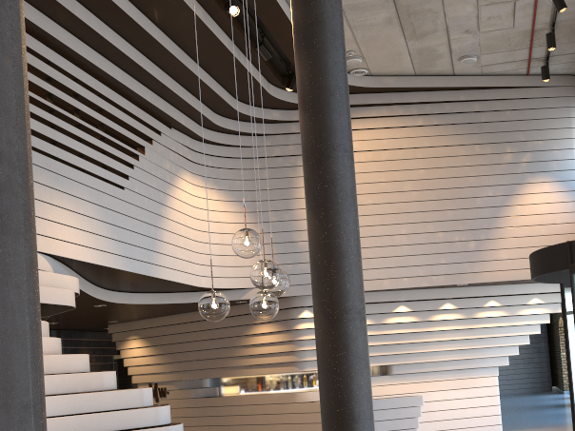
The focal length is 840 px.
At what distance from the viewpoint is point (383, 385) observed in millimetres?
14908

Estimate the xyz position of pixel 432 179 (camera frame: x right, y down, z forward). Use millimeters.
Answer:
(2431, -602, 14084)

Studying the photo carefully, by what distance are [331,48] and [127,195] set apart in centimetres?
543

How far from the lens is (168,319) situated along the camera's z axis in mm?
16235

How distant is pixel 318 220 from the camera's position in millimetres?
5937

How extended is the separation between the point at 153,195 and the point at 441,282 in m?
4.98

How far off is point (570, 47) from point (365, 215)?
4142mm

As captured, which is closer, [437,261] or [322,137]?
[322,137]

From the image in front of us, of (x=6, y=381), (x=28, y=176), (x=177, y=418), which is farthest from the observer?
(x=177, y=418)

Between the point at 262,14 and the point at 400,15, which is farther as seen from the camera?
the point at 400,15

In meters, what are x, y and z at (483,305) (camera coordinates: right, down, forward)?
(3.48, 1.59, 14.67)

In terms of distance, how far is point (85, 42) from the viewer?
10090 mm

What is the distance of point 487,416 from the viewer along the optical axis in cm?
1505

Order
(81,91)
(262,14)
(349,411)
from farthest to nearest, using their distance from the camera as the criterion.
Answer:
(262,14) > (81,91) > (349,411)

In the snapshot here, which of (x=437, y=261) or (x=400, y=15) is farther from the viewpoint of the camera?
(x=437, y=261)

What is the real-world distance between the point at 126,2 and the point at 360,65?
4627 mm

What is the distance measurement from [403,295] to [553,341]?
1777cm

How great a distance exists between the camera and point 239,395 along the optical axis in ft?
51.5

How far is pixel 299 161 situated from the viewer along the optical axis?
14.2 m

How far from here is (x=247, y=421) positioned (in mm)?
15082

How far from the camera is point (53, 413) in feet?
23.2

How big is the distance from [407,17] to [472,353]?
20.7 ft

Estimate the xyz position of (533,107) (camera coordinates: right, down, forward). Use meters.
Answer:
(4.16, -1.83, 14.24)
